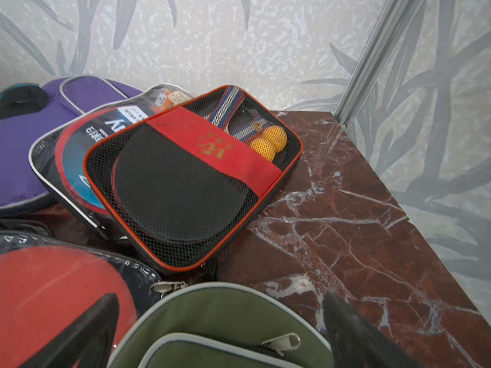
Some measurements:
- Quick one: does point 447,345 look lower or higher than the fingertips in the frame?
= Lower.
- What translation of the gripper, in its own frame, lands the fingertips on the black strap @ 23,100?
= 266 millimeters to the left, then 59 millimeters up, then 232 millimeters forward.
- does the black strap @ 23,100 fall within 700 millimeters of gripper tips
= Yes.
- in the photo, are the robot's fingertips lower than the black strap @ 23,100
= Yes.
